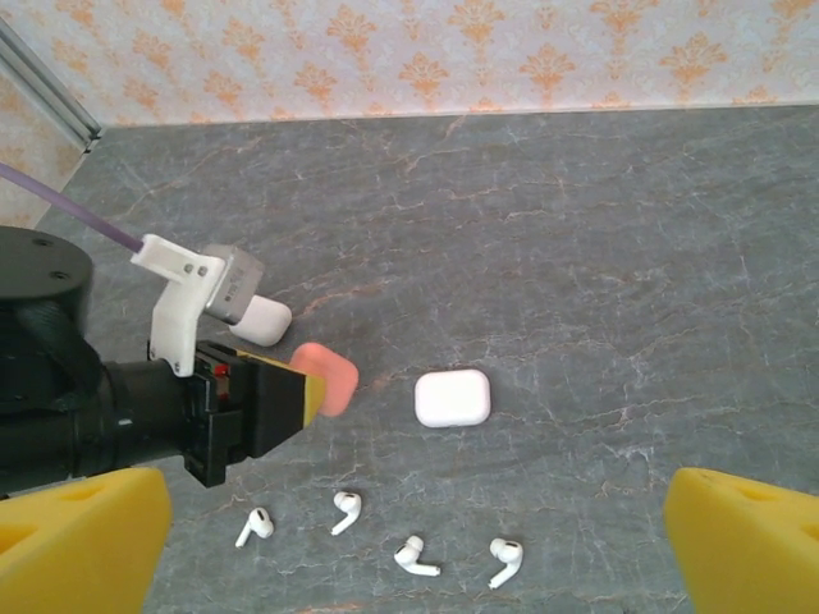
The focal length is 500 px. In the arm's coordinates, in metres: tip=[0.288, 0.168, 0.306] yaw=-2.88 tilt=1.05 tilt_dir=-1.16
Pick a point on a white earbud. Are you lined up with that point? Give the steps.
White earbud: at (407, 555)
Where the gripper would land, going straight down: (520, 587)
Offset right in the image ≈ -0.075 m
Offset up in the image ≈ 0.020 m
Image right, in the arm's axes = (cos(yaw), sin(yaw)) = (cos(-2.88), sin(-2.88)) = (-0.966, -0.259)
Image up, in the arm's axes = (-sin(yaw), cos(yaw)) = (0.259, -0.966)
Move = offset right × image right + offset up × image up = -0.075 × (-0.966, -0.259) + 0.020 × (0.259, -0.966) = (0.078, 0.000) m
Goal = tip + move = (0.288, 0.168) + (0.078, 0.000) = (0.366, 0.168) m
Length of the move = √(0.078² + 0.000²) = 0.078 m
Lined up (within 0.02 m)? 0.078 ≥ 0.02, so no
